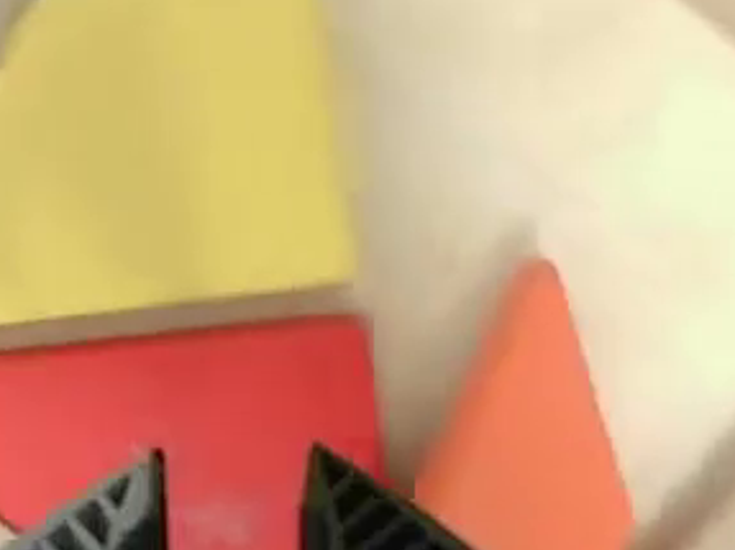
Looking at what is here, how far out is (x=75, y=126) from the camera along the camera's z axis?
13.0 cm

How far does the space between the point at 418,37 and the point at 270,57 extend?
0.058ft

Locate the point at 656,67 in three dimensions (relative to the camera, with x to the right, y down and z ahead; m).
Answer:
(0.032, -0.023, 0.137)

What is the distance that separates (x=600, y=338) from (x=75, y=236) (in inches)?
2.50

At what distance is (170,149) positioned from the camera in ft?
0.427

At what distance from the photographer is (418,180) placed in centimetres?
13.8

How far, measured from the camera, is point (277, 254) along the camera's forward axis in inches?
5.21

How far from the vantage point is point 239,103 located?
0.426ft

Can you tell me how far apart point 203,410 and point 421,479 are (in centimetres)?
2.7

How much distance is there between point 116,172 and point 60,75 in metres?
0.012

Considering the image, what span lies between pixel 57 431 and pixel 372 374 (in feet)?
0.126

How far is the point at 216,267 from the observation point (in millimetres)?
132

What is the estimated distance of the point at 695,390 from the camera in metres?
0.144

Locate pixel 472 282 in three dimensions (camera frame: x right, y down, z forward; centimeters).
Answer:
(1.2, 0.1, 14.1)

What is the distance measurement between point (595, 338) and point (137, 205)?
0.057 meters

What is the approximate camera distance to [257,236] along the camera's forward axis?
0.433 ft

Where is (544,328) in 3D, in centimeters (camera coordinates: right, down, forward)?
(2.0, 0.6, 13.8)

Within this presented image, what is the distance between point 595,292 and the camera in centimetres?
14.2
